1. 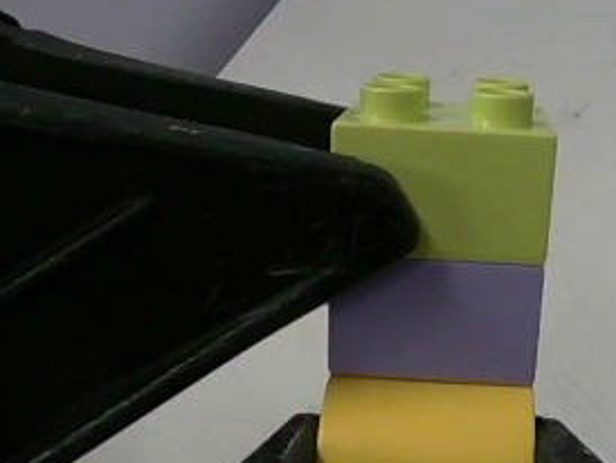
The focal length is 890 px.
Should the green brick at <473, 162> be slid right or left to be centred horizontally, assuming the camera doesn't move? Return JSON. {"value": "left"}
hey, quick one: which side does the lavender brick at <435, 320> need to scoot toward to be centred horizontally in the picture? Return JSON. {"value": "left"}
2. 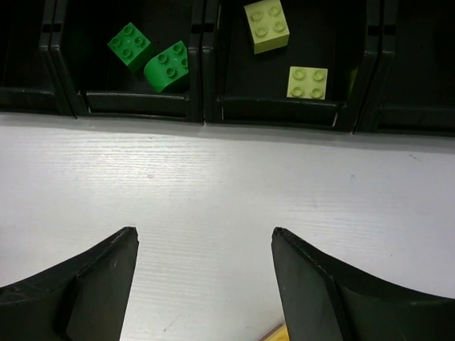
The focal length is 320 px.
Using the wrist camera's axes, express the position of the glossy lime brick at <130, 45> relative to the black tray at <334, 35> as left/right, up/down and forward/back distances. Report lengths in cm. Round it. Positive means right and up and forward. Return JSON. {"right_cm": -19, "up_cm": -1, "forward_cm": 1}
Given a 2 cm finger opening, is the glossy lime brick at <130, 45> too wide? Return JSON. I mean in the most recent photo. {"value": true}
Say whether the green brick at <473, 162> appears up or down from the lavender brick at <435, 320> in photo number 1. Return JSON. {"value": "up"}
